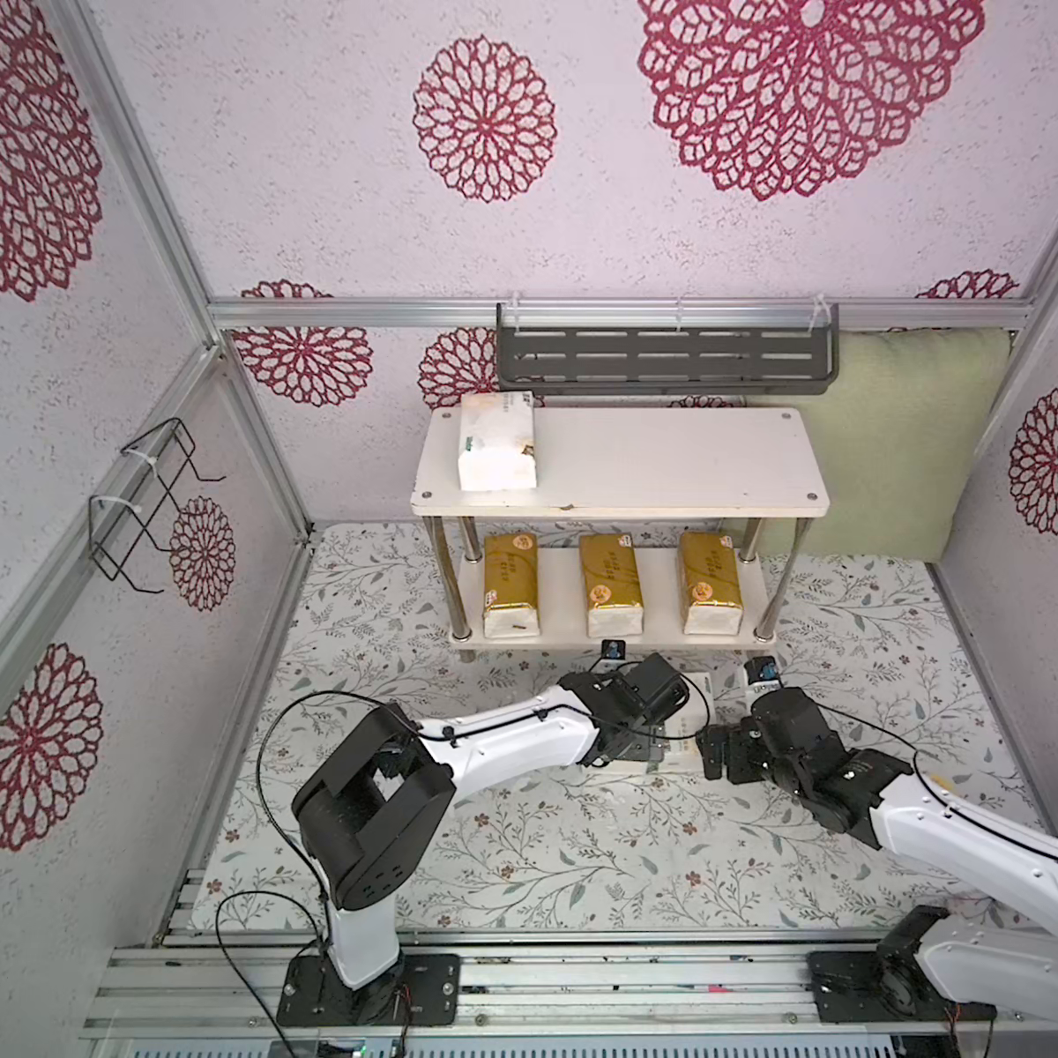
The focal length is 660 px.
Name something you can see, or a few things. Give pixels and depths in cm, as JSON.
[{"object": "green fabric cushion", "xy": [894, 435], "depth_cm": 99.1}, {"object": "aluminium base rail", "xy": [623, 994], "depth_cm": 76.5}]
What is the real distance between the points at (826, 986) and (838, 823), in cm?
27.8
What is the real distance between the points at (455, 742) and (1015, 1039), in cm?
72.0
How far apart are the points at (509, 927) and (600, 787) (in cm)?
21.2
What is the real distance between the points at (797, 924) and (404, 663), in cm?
66.9
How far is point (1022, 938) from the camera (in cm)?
57.0
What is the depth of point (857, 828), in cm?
61.3
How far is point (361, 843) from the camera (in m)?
0.467
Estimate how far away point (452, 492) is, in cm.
78.7
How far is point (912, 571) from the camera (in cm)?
117.4
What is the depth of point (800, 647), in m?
1.068
